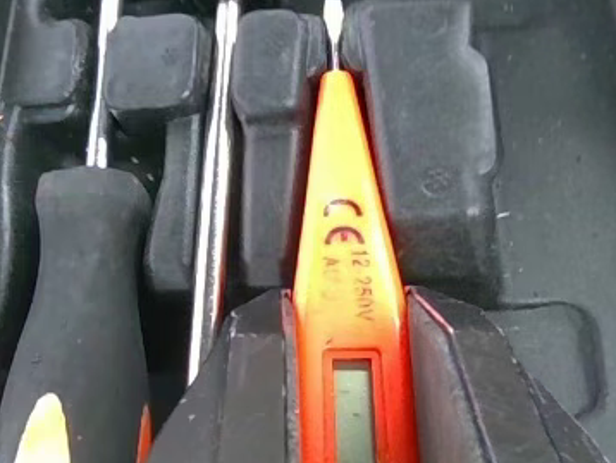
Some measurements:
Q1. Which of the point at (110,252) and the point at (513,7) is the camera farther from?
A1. point at (513,7)

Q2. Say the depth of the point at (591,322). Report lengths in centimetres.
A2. 11.2

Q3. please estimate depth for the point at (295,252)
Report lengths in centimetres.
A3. 10.8

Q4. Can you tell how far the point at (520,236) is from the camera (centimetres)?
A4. 11.9

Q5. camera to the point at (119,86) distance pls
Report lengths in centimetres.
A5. 11.8

